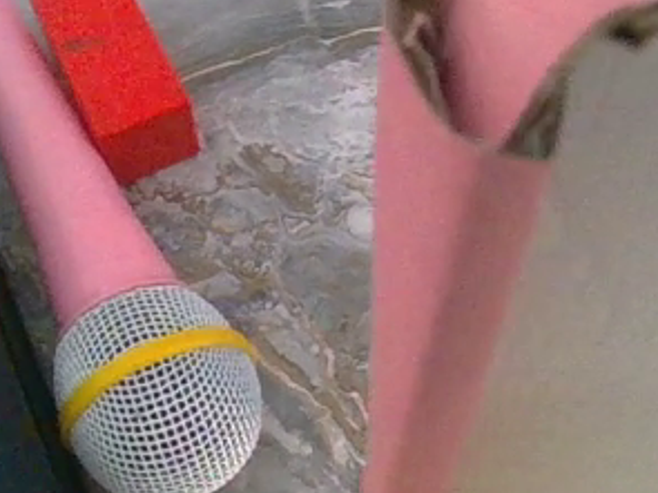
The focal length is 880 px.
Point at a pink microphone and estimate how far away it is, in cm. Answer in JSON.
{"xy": [108, 308], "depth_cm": 21.5}
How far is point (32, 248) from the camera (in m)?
0.269
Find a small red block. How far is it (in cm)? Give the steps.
Pixel: (114, 72)
Opposite edges: (70, 97), (162, 47)
Span in the image = √((162 - 70)² + (97 - 47)²) = 105 px
Real span ≈ 3.1 cm
Distance = focal length × real span / span in the image = 880 × 3.1 / 105 = 26.0 cm
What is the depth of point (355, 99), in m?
0.296
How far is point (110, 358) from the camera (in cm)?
20.6
